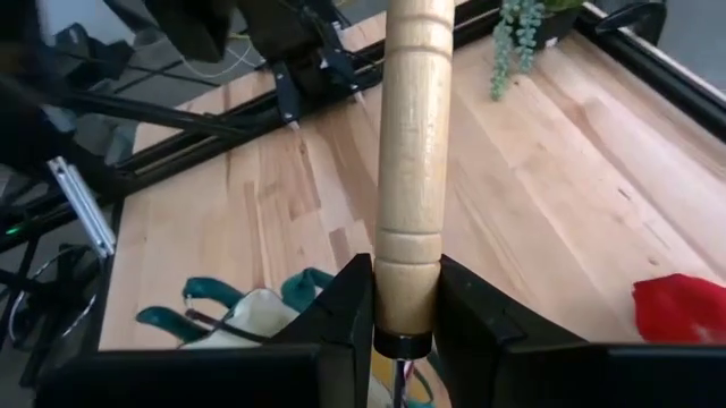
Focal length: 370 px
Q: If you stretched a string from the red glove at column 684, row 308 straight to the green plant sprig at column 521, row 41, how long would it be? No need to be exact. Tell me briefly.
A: ~35 centimeters
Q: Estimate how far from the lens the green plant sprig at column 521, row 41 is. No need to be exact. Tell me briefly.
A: 46 centimeters.
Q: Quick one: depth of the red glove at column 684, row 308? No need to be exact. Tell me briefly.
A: Its depth is about 25 centimeters.
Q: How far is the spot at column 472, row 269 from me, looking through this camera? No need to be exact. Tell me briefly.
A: 37 centimeters or so.
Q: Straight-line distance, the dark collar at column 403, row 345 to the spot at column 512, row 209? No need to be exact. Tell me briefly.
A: Around 33 centimeters.
